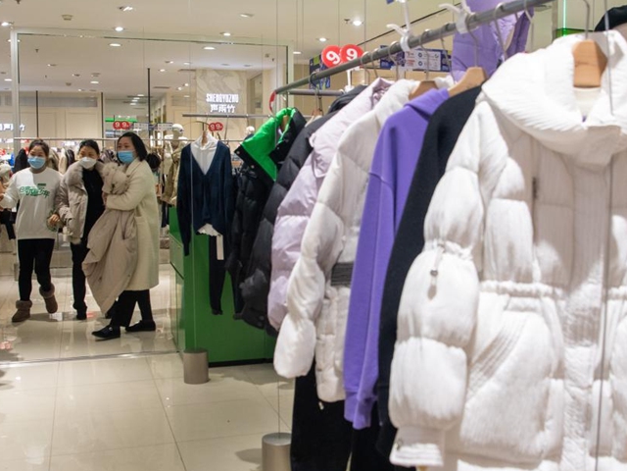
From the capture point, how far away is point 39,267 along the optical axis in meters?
4.91

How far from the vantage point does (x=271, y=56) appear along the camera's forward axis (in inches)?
193

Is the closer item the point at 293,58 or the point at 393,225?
the point at 393,225

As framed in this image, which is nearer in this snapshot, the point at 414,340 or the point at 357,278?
the point at 414,340

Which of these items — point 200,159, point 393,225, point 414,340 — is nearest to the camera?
point 414,340

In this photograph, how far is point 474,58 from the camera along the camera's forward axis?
6.08 ft

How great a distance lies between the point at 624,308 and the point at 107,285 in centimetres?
423

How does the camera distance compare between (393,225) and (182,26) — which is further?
(182,26)

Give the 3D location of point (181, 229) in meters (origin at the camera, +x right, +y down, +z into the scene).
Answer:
(-0.85, -0.04, 4.67)

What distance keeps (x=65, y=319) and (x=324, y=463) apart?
10.8 feet

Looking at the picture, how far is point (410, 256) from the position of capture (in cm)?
144

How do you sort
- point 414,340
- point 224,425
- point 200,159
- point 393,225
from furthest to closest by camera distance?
point 200,159 → point 224,425 → point 393,225 → point 414,340

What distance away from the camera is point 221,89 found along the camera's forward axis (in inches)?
189

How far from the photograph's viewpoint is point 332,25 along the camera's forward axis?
16.9 feet

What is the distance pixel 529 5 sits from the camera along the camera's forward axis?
1.54m

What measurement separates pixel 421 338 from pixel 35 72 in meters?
4.06

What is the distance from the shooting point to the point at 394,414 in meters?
1.35

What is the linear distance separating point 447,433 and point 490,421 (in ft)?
0.27

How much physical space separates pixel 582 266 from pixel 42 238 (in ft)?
13.6

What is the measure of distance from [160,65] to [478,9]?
116 inches

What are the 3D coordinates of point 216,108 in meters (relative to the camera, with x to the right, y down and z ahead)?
(-0.64, -0.84, 4.80)

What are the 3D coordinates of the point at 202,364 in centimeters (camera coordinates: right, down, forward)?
(-70, 81, 459)

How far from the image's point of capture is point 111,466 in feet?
10.9
